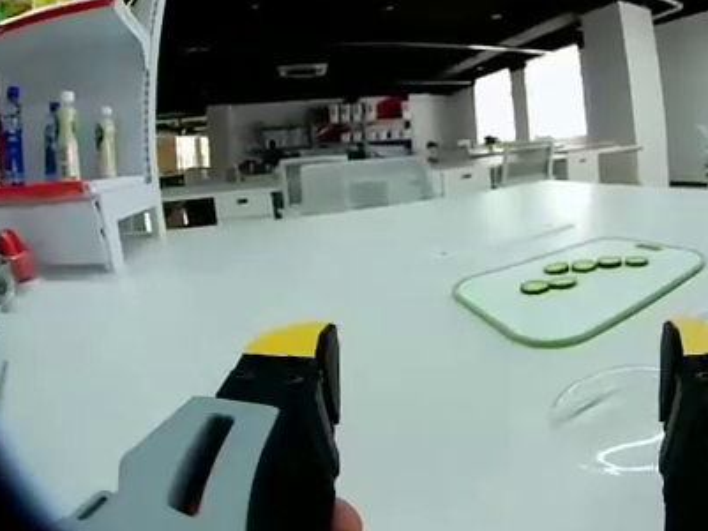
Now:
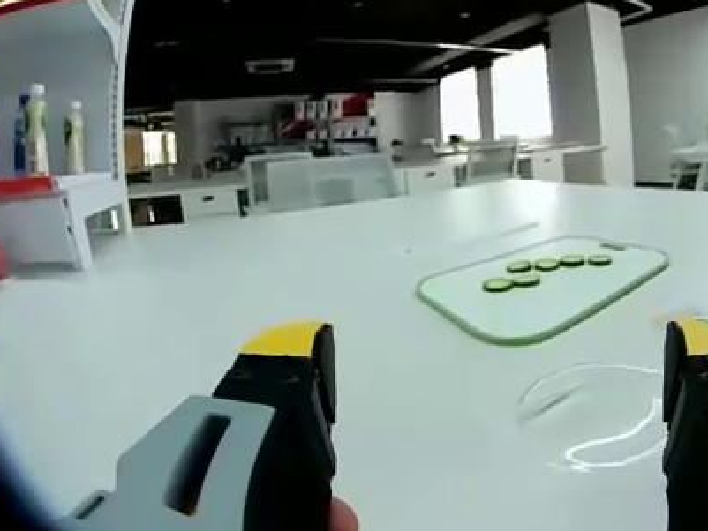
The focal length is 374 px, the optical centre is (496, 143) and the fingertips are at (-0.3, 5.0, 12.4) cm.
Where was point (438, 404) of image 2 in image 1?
[472, 407]
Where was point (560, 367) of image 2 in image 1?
[595, 370]
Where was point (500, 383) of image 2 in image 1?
[535, 386]
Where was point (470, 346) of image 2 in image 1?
[506, 349]
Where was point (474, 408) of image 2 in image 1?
[508, 411]
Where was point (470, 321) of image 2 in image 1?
[506, 324]
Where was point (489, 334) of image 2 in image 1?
[526, 336]
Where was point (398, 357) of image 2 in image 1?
[432, 359]
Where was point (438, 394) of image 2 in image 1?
[472, 396]
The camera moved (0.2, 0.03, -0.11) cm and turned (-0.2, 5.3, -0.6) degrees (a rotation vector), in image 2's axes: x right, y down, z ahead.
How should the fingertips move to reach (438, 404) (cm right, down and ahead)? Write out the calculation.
In image 1: (472, 407)
Lens distortion: too large to triangulate
Estimated depth ≈ 20.3 cm
Right of the camera ≈ -3.9 cm
Down from the camera ≈ 17.5 cm
From the fingertips = (right, down, depth) - fingertips = (-3.9, 17.5, 20.3) - (-0.3, 5.0, 12.4) = (-3.6, 12.5, 7.9) cm
Is that point where the fingertips would close? no
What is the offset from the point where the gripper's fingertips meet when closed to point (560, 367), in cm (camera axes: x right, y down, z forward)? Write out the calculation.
In image 1: (595, 370)
Lens distortion: too large to triangulate
Estimated depth ≈ 24.0 cm
Right of the camera ≈ 4.8 cm
Down from the camera ≈ 16.8 cm
From the fingertips = (right, down, depth) - fingertips = (4.8, 16.8, 24.0) - (-0.3, 5.0, 12.4) = (5.1, 11.8, 11.6) cm
Is that point where the fingertips would close? no
